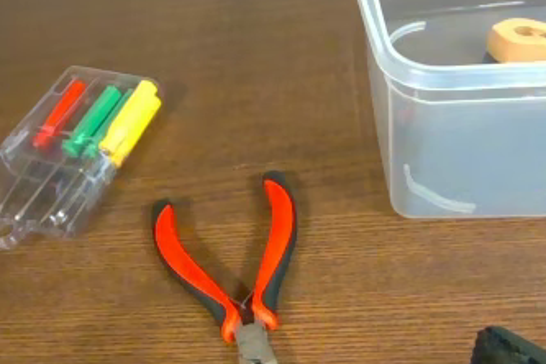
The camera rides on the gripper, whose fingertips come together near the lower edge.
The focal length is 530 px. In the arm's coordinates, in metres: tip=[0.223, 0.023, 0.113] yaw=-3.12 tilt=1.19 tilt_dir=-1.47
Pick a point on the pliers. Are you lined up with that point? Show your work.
Pliers: pixel (243, 332)
Where the gripper would land if it went straight down: below the picture
Offset right in the picture ~ -0.011 m
Offset up in the picture ~ 0.058 m
Picture right, in the arm's axes = (cos(yaw), sin(yaw)) = (cos(-3.12), sin(-3.12)) = (-1.000, -0.022)
Picture up, in the arm's axes = (-sin(yaw), cos(yaw)) = (0.022, -1.000)
Move = offset right * picture right + offset up * picture up = -0.011 * (-1.000, -0.022) + 0.058 * (0.022, -1.000) = (0.012, -0.058) m
Target = tip + move = (0.223, 0.023) + (0.012, -0.058) = (0.235, -0.035) m
Length of the move = sqrt(0.012**2 + (-0.058)**2) = 0.059 m
Lined up (within 0.02 m)? 0.059 >= 0.02, so no
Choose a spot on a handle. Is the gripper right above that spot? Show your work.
Handle: pixel (189, 273)
Where the gripper would land if it went straight down: below the picture
Offset right in the picture ~ -0.035 m
Offset up in the picture ~ 0.088 m
Picture right, in the arm's axes = (cos(yaw), sin(yaw)) = (cos(-3.12), sin(-3.12)) = (-1.000, -0.022)
Picture up, in the arm's axes = (-sin(yaw), cos(yaw)) = (0.022, -1.000)
Move = offset right * picture right + offset up * picture up = -0.035 * (-1.000, -0.022) + 0.088 * (0.022, -1.000) = (0.037, -0.087) m
Target = tip + move = (0.223, 0.023) + (0.037, -0.087) = (0.260, -0.064) m
Length of the move = sqrt(0.037**2 + (-0.087)**2) = 0.095 m
Lined up (within 0.02 m)? 0.095 >= 0.02, so no
